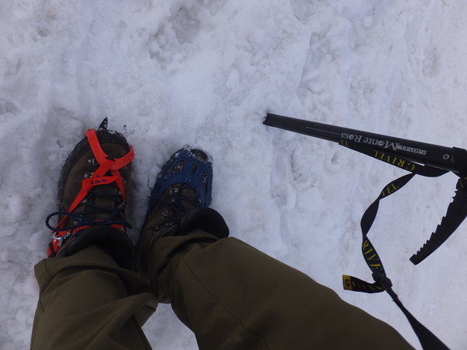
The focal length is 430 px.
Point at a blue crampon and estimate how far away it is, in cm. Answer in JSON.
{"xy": [185, 176], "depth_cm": 77.7}
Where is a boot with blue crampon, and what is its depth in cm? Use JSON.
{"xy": [179, 203], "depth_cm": 76.1}
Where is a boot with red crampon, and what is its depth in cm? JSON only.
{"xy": [94, 197], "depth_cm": 72.1}
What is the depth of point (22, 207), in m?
0.698
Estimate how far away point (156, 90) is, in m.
0.760
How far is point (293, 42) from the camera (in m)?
0.841
